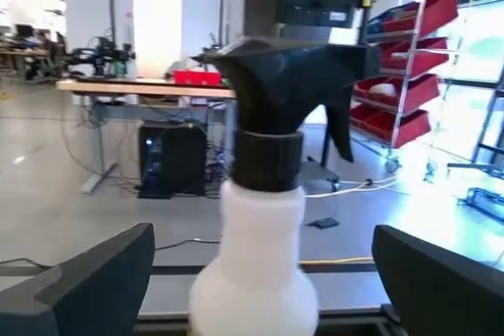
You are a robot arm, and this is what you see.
Query: Report the distance the spray bottle near <262, 205> lies ahead of the fingertips along the gripper's heading. Reply in plain English.
Result: The fingertips would come level with the spray bottle near <262, 205> after a forward move of 5.0 centimetres.
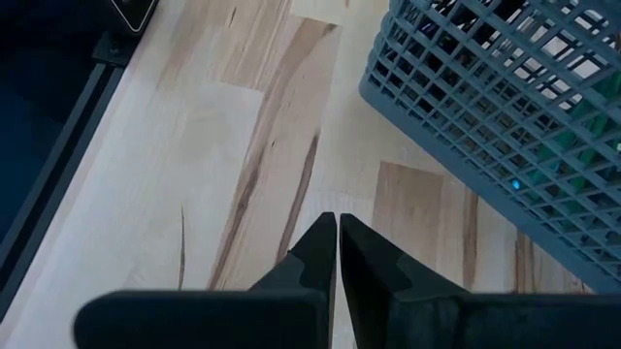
Query: Report the distance the caddy near <506, 107> lies ahead of the fingertips along the gripper's heading. Reply in plain English.
Result: The fingertips would come level with the caddy near <506, 107> after a forward move of 5.4 centimetres.
